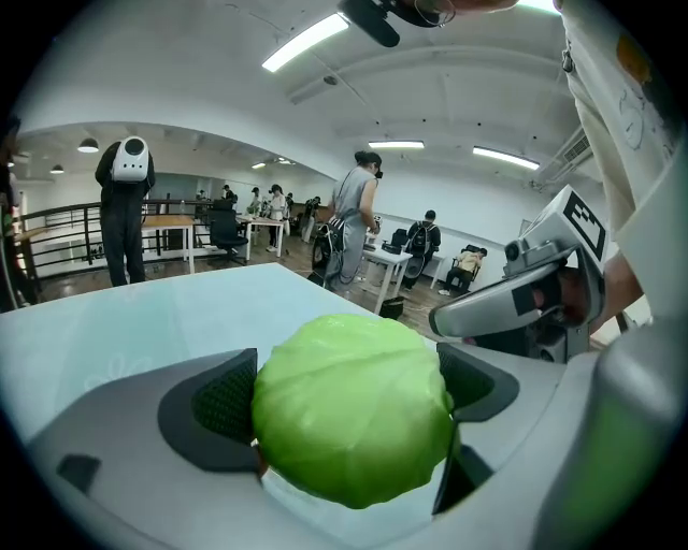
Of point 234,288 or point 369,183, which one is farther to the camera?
point 369,183

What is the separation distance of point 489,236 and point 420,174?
2280mm

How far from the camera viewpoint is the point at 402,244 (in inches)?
160.49

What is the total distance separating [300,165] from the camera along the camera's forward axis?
3.218 m

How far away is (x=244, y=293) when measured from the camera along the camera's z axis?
0.416 meters

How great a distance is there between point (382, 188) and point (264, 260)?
11.574ft

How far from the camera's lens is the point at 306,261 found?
313.0 centimetres

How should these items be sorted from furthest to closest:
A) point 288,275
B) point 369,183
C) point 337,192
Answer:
point 337,192
point 369,183
point 288,275

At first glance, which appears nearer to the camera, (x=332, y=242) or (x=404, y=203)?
(x=332, y=242)

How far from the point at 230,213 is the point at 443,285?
15.329 feet

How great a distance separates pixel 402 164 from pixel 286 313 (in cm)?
475.6

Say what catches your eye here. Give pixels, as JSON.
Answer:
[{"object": "cabbage", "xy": [353, 421]}]

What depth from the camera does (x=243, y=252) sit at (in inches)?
100.48

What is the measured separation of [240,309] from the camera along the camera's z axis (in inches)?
13.77

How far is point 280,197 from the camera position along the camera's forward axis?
2.908m

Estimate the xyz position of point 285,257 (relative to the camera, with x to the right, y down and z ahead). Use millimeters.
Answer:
(-1199, -312, 3079)

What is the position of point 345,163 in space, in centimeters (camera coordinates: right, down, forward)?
(-1.7, -304.3, 401.2)

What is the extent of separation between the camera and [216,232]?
6.128 ft
